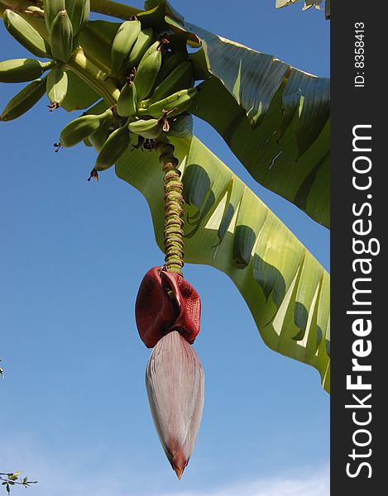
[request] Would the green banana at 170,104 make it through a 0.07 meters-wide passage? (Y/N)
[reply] Y
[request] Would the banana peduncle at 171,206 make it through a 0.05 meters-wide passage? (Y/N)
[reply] Y
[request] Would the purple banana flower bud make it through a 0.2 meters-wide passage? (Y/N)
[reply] Y
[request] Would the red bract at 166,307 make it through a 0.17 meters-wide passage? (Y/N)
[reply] Y
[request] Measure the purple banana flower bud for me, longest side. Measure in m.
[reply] 0.20 meters end to end.
